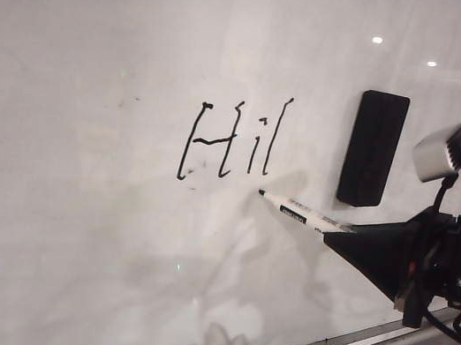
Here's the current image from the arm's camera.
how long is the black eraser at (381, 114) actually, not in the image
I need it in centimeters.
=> Roughly 12.2 centimeters.
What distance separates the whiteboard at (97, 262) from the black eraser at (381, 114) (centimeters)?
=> Close to 31.4 centimeters.
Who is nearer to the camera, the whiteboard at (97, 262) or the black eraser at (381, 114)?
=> The whiteboard is nearer.
